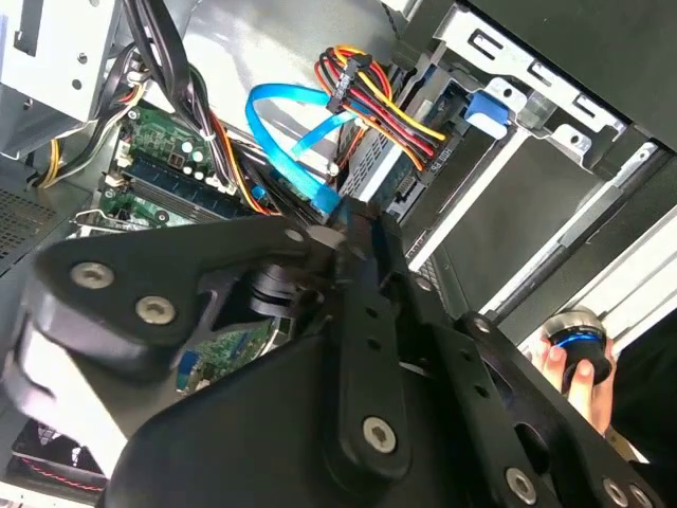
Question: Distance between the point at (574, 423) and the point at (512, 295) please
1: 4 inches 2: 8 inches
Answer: 1

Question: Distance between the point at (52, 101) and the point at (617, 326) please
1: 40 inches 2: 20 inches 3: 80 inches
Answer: 2

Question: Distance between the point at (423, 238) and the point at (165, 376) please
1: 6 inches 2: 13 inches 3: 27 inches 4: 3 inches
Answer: 1

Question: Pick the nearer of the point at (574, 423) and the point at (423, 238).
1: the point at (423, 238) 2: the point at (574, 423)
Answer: 2

